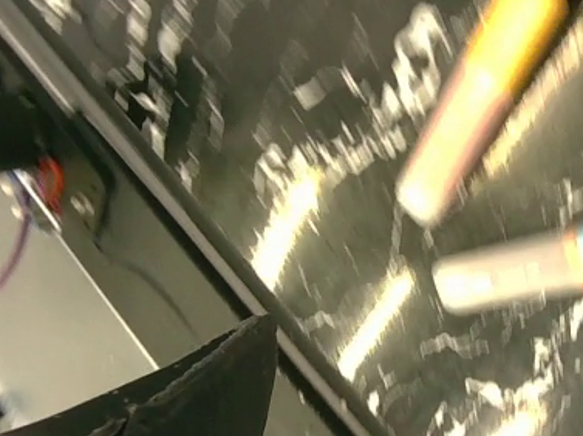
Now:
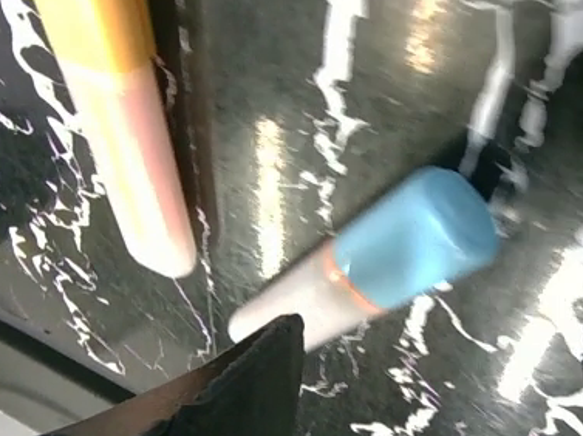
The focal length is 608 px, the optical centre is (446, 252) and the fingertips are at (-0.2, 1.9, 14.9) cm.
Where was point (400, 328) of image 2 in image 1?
[566, 307]
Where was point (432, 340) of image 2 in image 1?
out of view
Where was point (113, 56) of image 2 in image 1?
[510, 79]
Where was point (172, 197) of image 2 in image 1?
[463, 169]
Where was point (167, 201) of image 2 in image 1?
[458, 171]
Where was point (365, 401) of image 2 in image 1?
[495, 361]
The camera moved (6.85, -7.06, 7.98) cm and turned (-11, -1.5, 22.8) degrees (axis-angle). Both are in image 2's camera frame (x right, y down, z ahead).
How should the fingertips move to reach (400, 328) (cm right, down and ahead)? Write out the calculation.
Match in image 1: (566, 307)
Lens distortion: small
Corrected for the turn = (566, 307) rotated by (11, 1.5, -22.8) degrees = (572, 138)
Parallax in y = 138 - 328 = -190 px
Pixels from centre = 138 - 252 = -114 px
Depth = (focal length × move down - pixels from centre × move ahead) / parallax = (608 × (-7.06) - (-114) × 7.98) / (-190) = (-4292.48 - (-909.72)) / (-190) = -3382.76 / (-190) = 17.8 cm
Right of the camera = (x - centre x) × depth / focal length = (400 - 446) × 17.8 / 608 = -1.3 cm
Down from the camera = (y - centre y) × depth / focal length = (328 - 252) × 17.8 / 608 = 2.2 cm
From the fingertips = (right, down, depth) - fingertips = (-1.3, 2.2, 17.8) - (-0.2, 1.9, 14.9) = (-1.1, 0.3, 2.9) cm
Between the fingers? no
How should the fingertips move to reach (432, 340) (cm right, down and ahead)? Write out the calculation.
Match in image 1: out of view, so can't triangulate
Estimated depth ≈ 18.1 cm
Right of the camera = (x - centre x) × depth / focal length = (432 - 446) × 18.1 / 608 = -0.4 cm
Down from the camera = (y - centre y) × depth / focal length = (340 - 252) × 18.1 / 608 = 2.6 cm
From the fingertips = (right, down, depth) - fingertips = (-0.4, 2.6, 18.1) - (-0.2, 1.9, 14.9) = (-0.2, 0.7, 3.2) cm
Between the fingers? no
